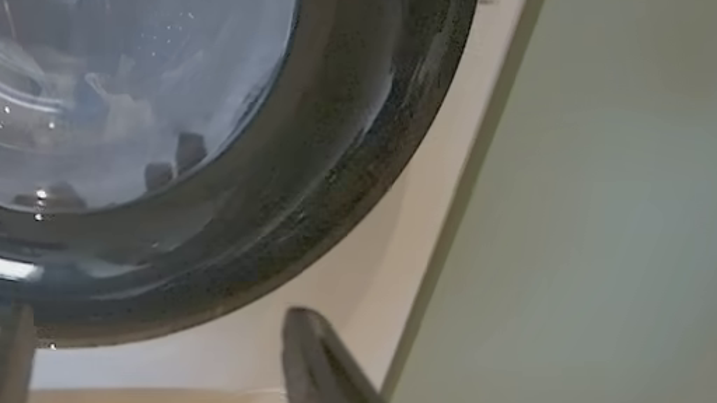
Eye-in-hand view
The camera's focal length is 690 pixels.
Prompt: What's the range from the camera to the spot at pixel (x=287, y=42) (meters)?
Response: 0.435 m

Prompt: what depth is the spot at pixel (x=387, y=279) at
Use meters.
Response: 0.587 m

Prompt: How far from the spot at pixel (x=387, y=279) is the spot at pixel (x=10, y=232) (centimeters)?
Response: 30.3 cm

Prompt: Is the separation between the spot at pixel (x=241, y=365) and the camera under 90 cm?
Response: yep

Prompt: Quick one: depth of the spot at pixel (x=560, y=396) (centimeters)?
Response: 74.8 cm

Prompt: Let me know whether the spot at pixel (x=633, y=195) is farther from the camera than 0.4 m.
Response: yep

